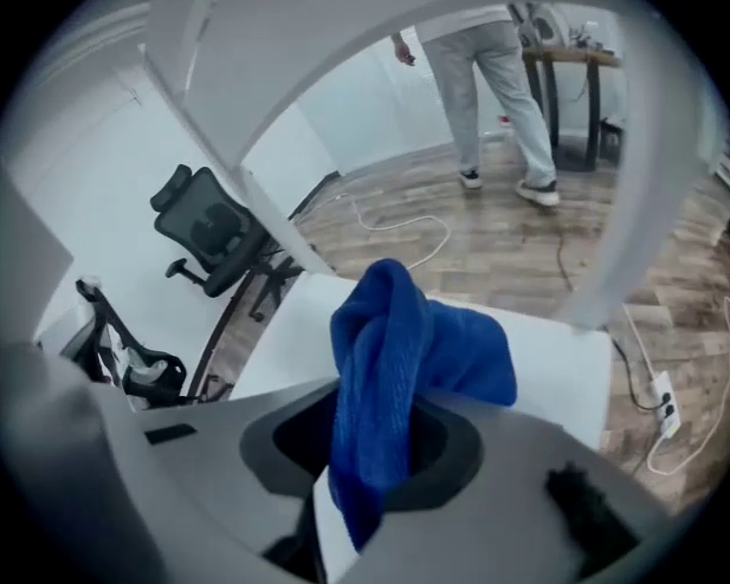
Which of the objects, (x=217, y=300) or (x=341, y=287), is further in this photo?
(x=217, y=300)

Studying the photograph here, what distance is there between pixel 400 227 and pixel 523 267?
2.138 feet

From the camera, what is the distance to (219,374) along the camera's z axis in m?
1.089

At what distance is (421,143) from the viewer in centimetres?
156.0

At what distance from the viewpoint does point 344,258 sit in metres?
1.047

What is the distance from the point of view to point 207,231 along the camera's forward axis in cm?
87.8

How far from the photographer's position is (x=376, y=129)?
1567 millimetres

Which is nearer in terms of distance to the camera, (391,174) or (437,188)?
(437,188)

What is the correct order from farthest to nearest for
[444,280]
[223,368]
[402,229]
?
[223,368] → [402,229] → [444,280]

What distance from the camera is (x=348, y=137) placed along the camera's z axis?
1.733 meters

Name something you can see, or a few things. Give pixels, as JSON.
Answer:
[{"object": "blue cloth", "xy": [394, 376]}, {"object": "standing person", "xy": [495, 70]}]

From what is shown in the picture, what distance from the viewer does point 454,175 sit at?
1.038 meters

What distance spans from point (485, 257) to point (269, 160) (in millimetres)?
2204

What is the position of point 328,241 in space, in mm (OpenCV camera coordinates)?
(-269, -367, 1260)

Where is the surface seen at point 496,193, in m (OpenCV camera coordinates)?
(0.728, -0.547, 0.773)

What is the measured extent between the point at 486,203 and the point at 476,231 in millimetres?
232

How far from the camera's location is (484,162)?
0.985 metres

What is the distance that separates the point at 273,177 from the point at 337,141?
924mm
